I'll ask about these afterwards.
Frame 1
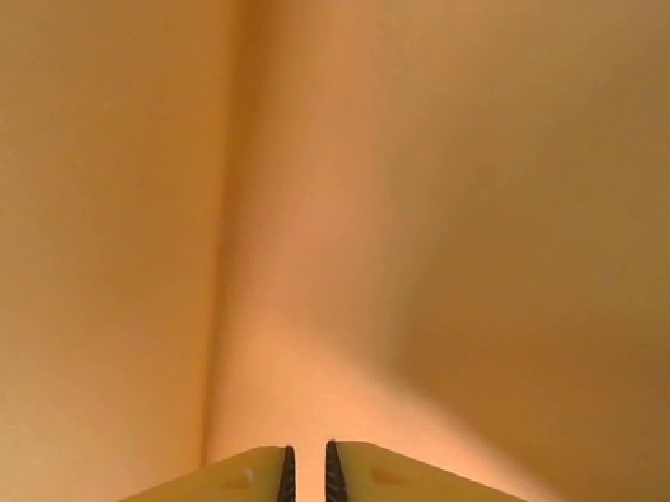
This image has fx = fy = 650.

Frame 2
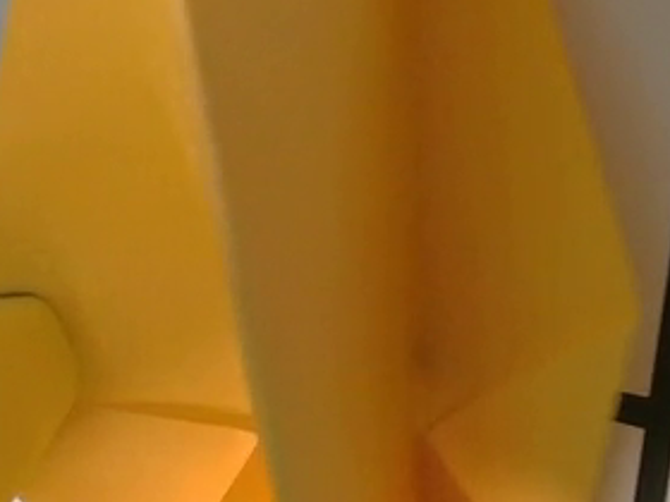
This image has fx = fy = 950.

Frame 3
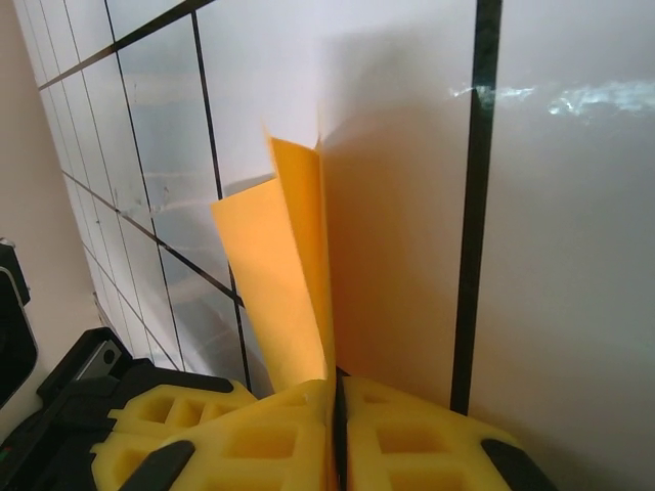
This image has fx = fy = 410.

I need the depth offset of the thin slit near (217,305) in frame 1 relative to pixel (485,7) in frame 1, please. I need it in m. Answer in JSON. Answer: {"estimate_m": 0.049}
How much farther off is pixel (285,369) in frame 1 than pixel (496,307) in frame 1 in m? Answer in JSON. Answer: {"estimate_m": 0.033}
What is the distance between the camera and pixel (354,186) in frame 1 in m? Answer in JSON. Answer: {"estimate_m": 0.110}
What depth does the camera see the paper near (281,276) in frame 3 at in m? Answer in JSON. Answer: {"estimate_m": 0.116}
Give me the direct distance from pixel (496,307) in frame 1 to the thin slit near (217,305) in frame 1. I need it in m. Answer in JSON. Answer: {"estimate_m": 0.063}
